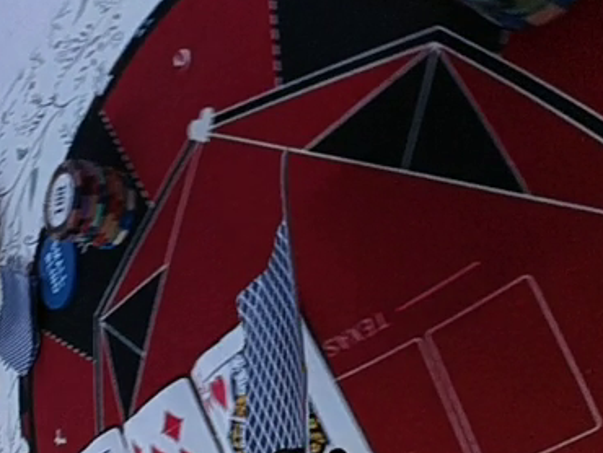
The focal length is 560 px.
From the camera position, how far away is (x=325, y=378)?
0.17m

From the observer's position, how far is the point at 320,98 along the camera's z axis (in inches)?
7.62

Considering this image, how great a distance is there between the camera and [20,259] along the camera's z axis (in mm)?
354

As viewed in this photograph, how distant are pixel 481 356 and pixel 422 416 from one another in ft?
0.08

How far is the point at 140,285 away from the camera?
24.7 centimetres

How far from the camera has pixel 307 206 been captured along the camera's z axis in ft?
0.62

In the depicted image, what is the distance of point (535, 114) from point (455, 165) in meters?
0.03

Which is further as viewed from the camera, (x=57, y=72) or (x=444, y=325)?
(x=57, y=72)

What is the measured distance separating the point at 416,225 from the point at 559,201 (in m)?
0.04

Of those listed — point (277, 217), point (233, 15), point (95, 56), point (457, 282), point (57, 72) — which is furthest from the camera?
point (57, 72)

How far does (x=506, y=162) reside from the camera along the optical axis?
0.479 ft

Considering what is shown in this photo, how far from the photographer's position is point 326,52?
19.5cm

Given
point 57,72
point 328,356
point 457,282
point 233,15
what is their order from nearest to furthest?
point 457,282
point 328,356
point 233,15
point 57,72

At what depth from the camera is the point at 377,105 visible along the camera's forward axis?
177 millimetres

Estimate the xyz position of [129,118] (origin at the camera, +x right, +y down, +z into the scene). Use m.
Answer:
(-0.090, -0.056, 0.276)

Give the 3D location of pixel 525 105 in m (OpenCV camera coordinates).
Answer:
(0.063, -0.033, 0.144)

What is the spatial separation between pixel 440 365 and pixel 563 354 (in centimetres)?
3.5

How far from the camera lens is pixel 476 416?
141mm

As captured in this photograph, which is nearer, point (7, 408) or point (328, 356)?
point (328, 356)

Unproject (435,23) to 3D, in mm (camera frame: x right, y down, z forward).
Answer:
(43, -65, 166)

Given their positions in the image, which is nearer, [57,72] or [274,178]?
[274,178]

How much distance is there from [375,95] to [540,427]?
0.11m

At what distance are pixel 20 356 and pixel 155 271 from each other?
0.480ft
